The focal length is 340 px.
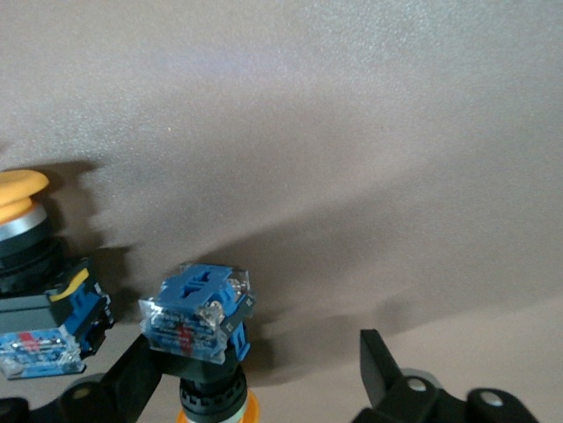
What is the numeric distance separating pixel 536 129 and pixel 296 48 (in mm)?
96

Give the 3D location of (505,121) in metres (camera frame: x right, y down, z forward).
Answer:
(0.084, -0.035, 0.127)

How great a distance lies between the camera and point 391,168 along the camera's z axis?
0.442 feet

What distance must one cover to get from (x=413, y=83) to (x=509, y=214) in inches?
2.72

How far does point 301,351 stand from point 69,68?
0.511ft

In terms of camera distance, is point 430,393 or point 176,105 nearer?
point 430,393

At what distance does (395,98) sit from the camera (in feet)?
0.411

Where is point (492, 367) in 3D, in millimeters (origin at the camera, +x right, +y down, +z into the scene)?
(105, 78, 170)

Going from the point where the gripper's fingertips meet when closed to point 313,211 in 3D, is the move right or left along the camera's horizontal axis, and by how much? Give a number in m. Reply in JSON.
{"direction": "right", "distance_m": 0.023}

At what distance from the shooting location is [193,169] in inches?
5.36

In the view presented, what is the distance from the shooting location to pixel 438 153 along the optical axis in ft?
0.433

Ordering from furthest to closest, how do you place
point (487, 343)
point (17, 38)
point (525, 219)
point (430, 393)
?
point (487, 343), point (525, 219), point (17, 38), point (430, 393)

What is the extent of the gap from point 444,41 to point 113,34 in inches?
4.60

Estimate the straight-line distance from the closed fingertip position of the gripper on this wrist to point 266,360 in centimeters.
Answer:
1.7

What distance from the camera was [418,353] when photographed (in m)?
0.167

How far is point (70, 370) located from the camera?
137 mm

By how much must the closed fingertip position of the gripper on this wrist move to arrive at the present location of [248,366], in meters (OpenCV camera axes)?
(-0.007, 0.018, 0.009)

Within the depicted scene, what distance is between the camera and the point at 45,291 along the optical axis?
0.404 ft

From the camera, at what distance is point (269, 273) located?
0.501 feet

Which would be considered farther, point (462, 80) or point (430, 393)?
point (462, 80)

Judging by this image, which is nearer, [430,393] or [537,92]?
[430,393]

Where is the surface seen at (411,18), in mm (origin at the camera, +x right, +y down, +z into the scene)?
(44, -67, 116)

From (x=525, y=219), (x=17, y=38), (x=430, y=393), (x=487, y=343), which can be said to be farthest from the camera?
(x=487, y=343)

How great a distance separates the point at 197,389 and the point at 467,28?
16.9 centimetres

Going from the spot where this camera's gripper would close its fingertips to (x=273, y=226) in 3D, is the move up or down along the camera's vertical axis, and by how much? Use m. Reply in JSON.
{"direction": "up", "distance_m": 0.054}

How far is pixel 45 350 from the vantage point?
0.432 ft
